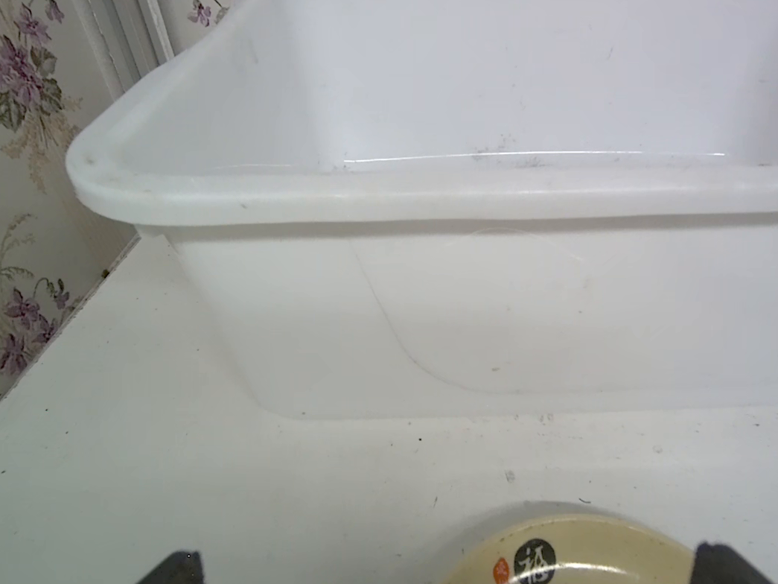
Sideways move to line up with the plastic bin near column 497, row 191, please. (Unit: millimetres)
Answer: 13 right
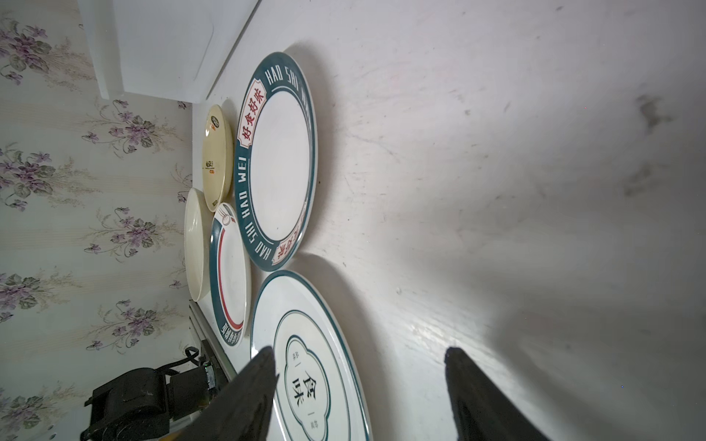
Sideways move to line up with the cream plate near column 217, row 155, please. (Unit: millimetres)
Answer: 239 left
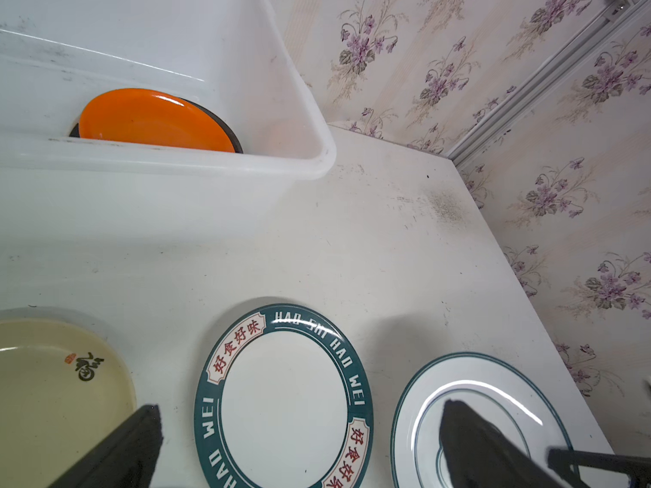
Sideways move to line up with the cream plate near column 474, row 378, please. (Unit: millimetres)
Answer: 178 right
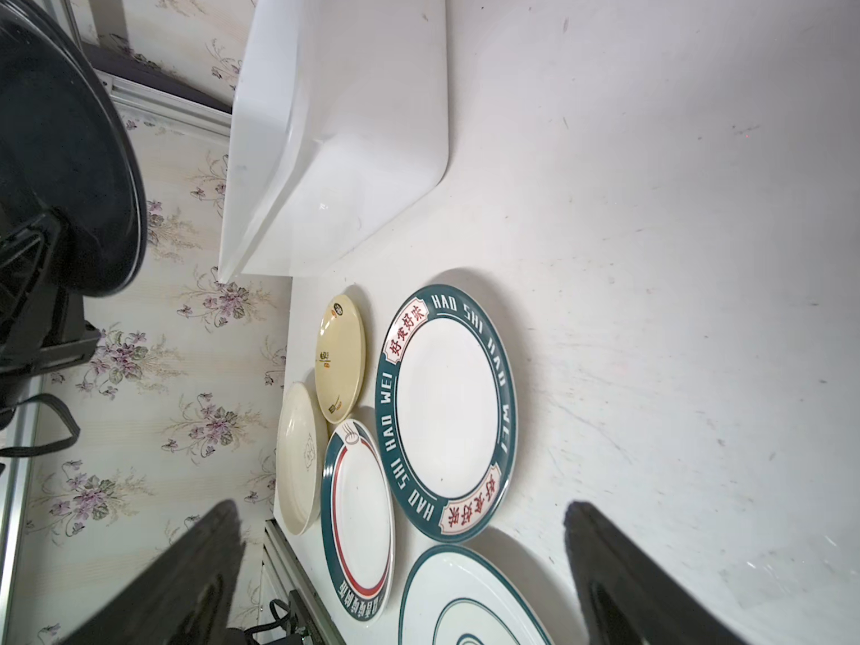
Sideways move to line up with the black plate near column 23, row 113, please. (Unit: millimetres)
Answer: 219 left
